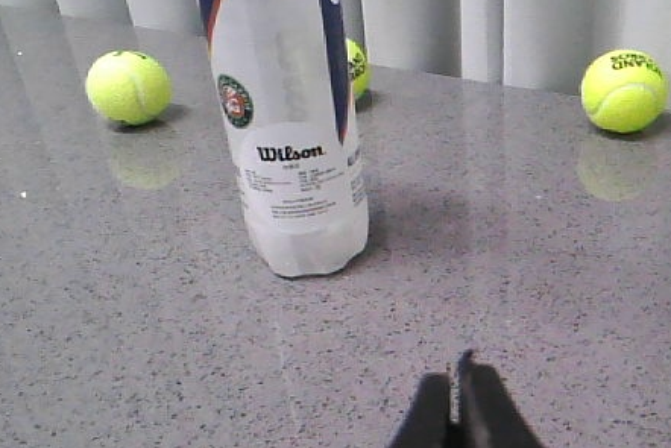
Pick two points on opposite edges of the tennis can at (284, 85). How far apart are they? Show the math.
Actual span ≈ 7.0 cm
Edges: (217, 95), (349, 76)
Apparent span = √((349 - 217)² + (95 - 76)²) = 133 px
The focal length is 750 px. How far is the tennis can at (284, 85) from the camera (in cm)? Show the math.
Depth = focal length · actual span / apparent span = 750 · 7.0 / 133 = 39.5 cm
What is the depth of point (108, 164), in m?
0.62
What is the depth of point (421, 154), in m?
0.61
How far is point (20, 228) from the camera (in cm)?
52.9
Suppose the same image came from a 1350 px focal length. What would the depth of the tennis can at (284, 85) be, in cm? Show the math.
Depth = focal length · actual span / apparent span = 1350 · 7.0 / 133 = 71.1 cm
